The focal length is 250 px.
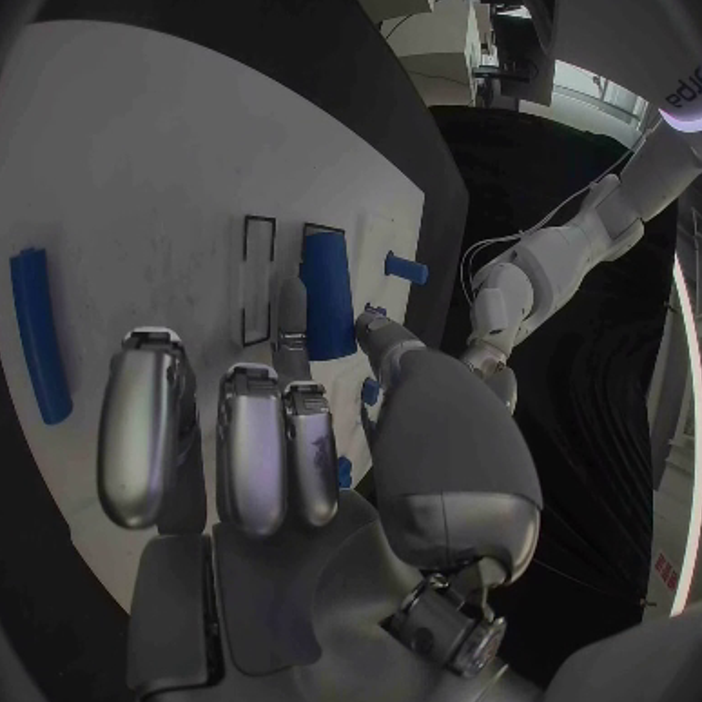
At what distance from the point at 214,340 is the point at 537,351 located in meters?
1.059

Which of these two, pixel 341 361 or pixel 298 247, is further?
pixel 341 361

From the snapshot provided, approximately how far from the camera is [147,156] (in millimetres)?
64

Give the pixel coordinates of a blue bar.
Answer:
(39, 334)

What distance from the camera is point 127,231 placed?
6.7cm

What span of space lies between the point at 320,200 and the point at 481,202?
1.239 m

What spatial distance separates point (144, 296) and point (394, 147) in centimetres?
24.1

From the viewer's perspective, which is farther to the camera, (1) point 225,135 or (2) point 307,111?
(2) point 307,111

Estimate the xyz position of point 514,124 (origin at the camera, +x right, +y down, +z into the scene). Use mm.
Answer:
(873, -948, 908)

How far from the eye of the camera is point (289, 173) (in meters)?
0.125

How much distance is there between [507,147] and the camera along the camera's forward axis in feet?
3.112

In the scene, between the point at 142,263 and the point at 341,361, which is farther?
the point at 341,361

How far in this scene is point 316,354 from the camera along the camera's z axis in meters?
0.137

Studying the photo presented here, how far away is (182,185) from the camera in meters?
0.080

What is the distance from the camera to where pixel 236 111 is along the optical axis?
0.289 ft

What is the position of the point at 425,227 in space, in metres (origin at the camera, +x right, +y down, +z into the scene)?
(0.113, -0.148, 0.339)

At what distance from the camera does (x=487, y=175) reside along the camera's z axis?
1.018 m

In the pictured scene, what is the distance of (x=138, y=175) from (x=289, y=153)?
0.274 feet
